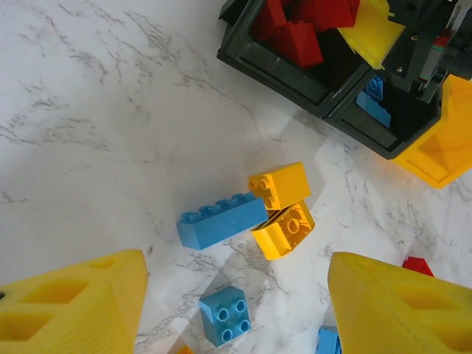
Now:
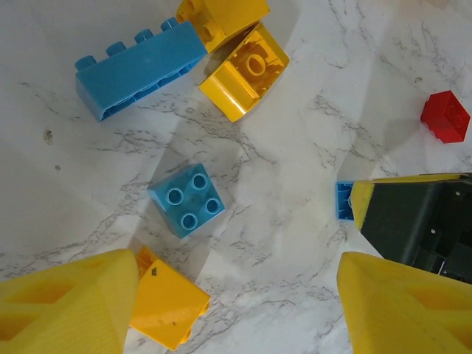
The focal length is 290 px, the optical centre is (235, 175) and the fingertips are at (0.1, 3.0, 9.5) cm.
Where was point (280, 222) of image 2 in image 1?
[282, 343]
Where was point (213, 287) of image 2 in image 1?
out of view
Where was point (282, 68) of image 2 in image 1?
[309, 230]
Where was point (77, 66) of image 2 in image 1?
[191, 217]
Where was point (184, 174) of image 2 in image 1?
[231, 298]
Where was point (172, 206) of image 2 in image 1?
[218, 321]
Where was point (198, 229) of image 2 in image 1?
[229, 341]
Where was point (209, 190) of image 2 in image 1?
[244, 313]
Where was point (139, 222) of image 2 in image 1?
[187, 325]
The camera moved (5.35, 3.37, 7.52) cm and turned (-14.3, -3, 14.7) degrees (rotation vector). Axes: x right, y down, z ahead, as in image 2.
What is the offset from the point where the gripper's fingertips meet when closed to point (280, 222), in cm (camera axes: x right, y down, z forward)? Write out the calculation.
Match in image 1: (282, 343)
Lens distortion: small
Without the rotation = (282, 343) rotated by (14.3, 3, -14.7) degrees = (321, 242)
Parallax in x = 321 - 280 = 41 px
Pixels from centre = 321 - 235 = 86 px
Depth = (focal length × move right - pixels from centre × move ahead) / parallax = (290 × 5.35 - 86 × 7.52) / 41 = (1551.5 - 646.72) / 41 = 904.78 / 41 = 22.1 cm
Right of the camera = (x - centre x) × depth / focal length = (280 - 235) × 22.1 / 290 = 3.4 cm
Down from the camera = (y - centre y) × depth / focal length = (222 - 175) × 22.1 / 290 = 3.6 cm
From the fingertips = (right, down, depth) - fingertips = (3.4, 3.6, 22.1) - (0.1, 3.0, 9.5) = (3.3, 0.6, 12.6) cm
Between the fingers? no
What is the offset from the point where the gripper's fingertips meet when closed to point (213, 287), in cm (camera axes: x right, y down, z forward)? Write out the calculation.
Match in image 1: out of view, so can't triangulate
Estimated depth ≈ 18.8 cm
Right of the camera = (x - centre x) × depth / focal length = (213 - 235) × 18.8 / 290 = -1.4 cm
Down from the camera = (y - centre y) × depth / focal length = (287 - 175) × 18.8 / 290 = 7.3 cm
From the fingertips = (right, down, depth) - fingertips = (-1.4, 7.3, 18.8) - (0.1, 3.0, 9.5) = (-1.5, 4.3, 9.3) cm
Between the fingers? no
